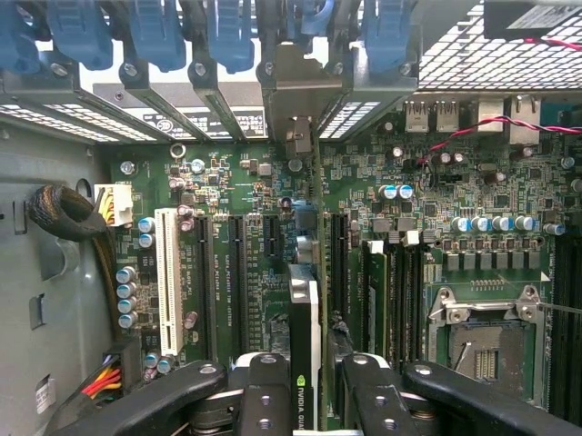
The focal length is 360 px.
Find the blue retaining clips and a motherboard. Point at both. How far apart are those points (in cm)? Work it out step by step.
Blue retaining clips: at (226, 37), depth ≈ 9.3 cm
Motherboard: at (436, 181), depth ≈ 21.9 cm
Difference across the image ≈ 10.9 cm
Depth difference = 21.9 - 9.3 = 12.6 cm
Distance = √(difference across the image² + depth difference²) = √(10.9² + 12.6²) = 16.7 cm
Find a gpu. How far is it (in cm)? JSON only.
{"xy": [304, 336], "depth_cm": 12.9}
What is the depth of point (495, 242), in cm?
22.3
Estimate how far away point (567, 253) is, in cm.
22.5
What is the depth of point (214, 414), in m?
0.09
